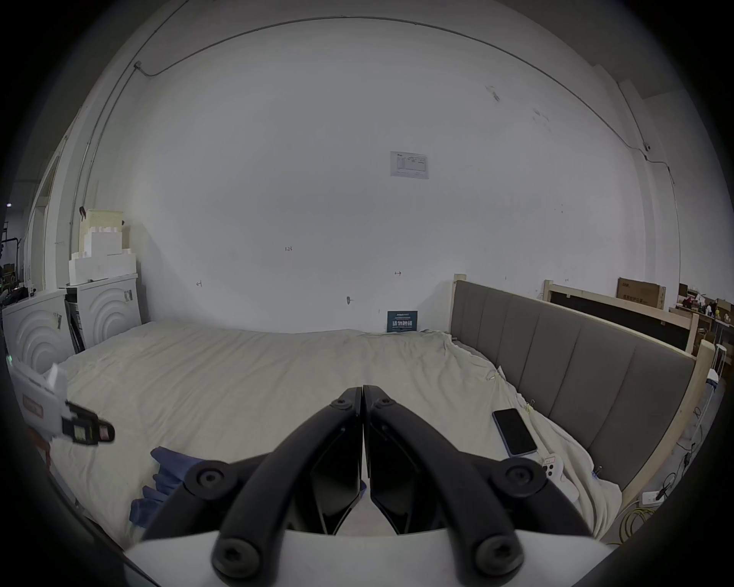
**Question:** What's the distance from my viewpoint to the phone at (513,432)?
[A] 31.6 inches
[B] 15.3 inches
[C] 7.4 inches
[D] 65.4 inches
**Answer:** B

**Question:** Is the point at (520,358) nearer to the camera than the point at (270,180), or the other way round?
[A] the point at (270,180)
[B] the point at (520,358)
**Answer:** B

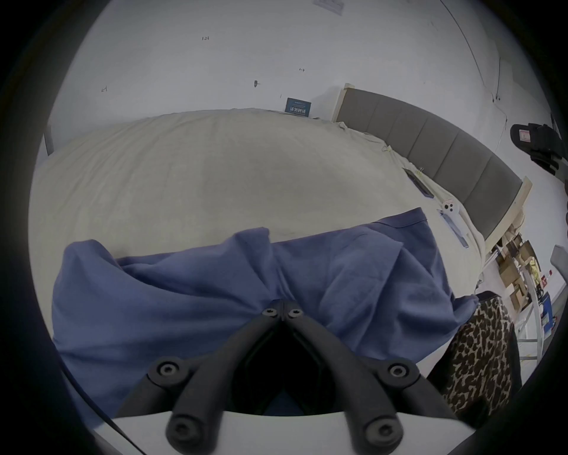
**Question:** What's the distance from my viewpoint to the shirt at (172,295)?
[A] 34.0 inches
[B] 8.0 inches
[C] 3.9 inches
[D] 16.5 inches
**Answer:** C

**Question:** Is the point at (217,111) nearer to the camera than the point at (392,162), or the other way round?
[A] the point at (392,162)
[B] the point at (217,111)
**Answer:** A

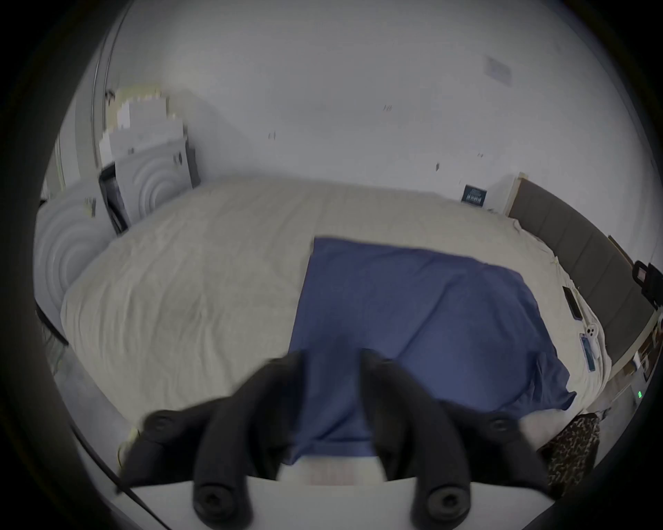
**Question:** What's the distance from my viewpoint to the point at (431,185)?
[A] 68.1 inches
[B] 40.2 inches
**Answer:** B

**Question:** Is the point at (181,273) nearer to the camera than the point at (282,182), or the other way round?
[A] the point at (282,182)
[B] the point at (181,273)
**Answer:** B

